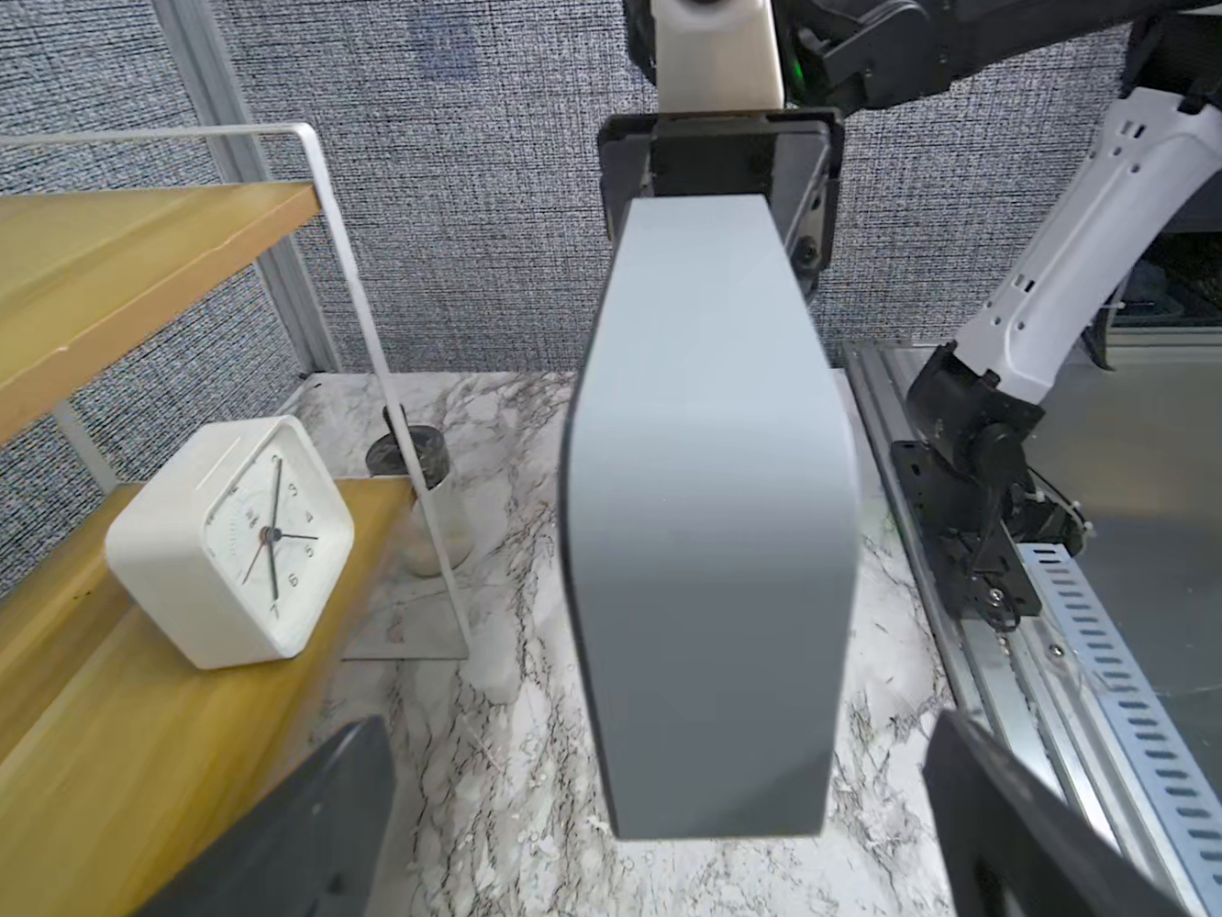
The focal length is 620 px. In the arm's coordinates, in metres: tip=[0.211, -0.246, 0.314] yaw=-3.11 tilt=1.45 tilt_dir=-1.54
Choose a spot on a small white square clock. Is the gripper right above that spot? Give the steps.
Small white square clock: at (227, 544)
Going straight down, the gripper lands at: (649, 747)
Gap right in the image ≈ -0.177 m
Gap up in the image ≈ 0.128 m
Image right, in the arm's axes = (cos(yaw), sin(yaw)) = (cos(-3.11), sin(-3.11)) = (-1.000, -0.032)
Image up, in the arm's axes = (-sin(yaw), cos(yaw)) = (0.032, -1.000)
Move = gap right · image right + gap up · image up = -0.177 · (-1.000, -0.032) + 0.128 · (0.032, -1.000) = (0.181, -0.122) m
New position = tip + move = (0.211, -0.246) + (0.181, -0.122) = (0.392, -0.368) m
Length of the move = √(0.181² + (-0.122)²) = 0.218 m
Lined up (within 0.02 m)? 0.218 ≥ 0.02, so no
